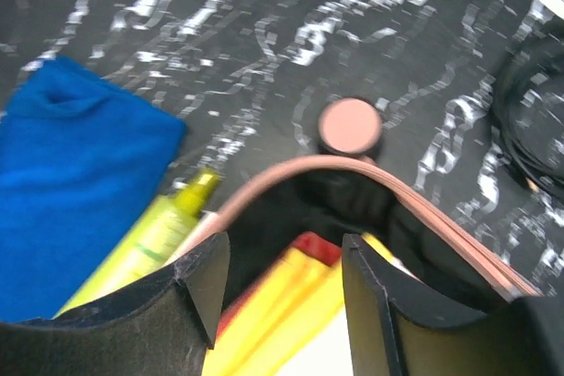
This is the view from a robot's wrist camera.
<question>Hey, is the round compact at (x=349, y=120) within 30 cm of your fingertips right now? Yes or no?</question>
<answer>Yes.</answer>
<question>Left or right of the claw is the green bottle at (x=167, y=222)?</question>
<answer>Left.</answer>
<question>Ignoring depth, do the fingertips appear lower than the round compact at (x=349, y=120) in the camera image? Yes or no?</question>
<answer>Yes.</answer>
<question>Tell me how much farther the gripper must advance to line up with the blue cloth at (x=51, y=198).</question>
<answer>14 cm.</answer>
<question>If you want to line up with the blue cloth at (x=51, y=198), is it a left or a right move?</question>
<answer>Left.</answer>
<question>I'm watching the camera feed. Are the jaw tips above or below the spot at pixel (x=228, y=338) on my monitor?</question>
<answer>Above.</answer>
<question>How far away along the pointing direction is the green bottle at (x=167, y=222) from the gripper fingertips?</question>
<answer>12 cm.</answer>
